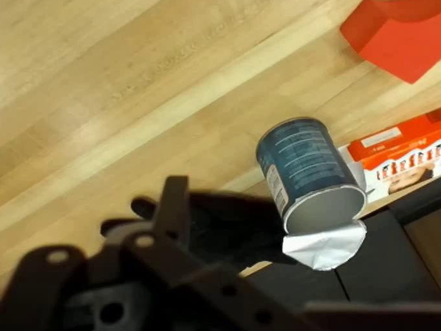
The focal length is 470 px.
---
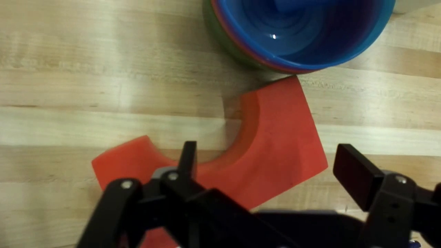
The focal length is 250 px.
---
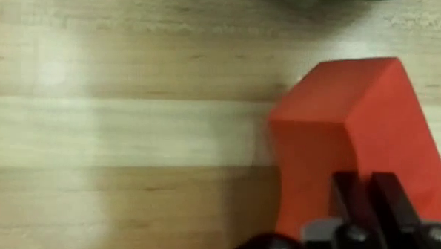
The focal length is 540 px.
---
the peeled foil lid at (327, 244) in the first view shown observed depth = 42.6 centimetres
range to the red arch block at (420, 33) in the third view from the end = 34.5 centimetres
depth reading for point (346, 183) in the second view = 14.6 centimetres
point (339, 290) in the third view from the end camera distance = 249.5 centimetres
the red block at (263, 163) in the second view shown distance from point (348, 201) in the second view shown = 12.4 centimetres
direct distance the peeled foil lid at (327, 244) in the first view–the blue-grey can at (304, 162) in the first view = 8.1 centimetres
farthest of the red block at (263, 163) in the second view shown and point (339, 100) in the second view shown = point (339, 100) in the second view shown
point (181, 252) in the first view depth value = 11.1 centimetres
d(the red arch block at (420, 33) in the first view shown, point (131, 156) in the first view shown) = 26.1 centimetres
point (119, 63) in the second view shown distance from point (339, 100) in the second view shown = 19.3 centimetres
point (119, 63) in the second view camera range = 18.8 centimetres
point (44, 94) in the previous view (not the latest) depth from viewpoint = 17.9 centimetres
